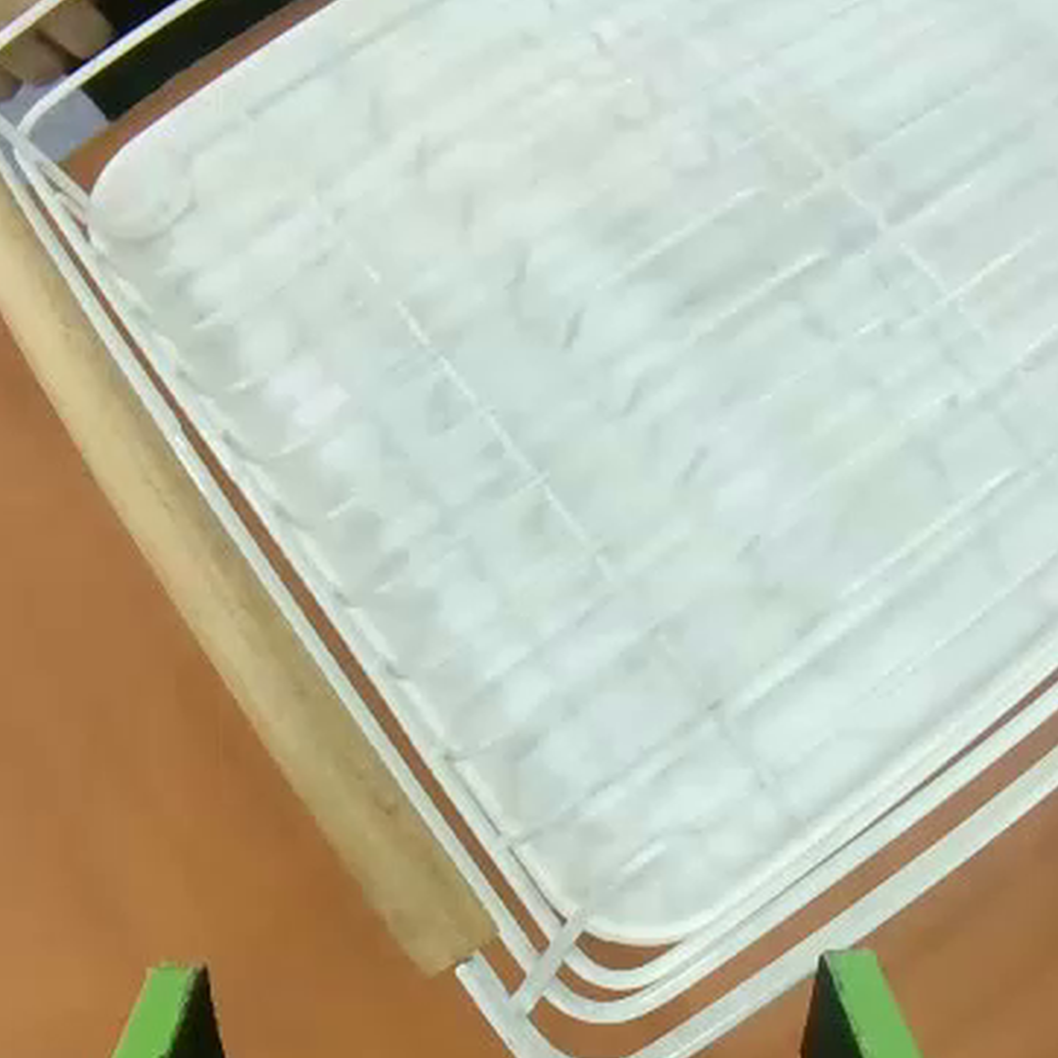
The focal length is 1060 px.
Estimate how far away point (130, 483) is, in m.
0.171
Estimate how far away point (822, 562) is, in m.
0.287
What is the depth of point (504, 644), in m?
0.293
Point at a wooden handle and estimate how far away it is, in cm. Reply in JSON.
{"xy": [311, 735], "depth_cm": 16.2}
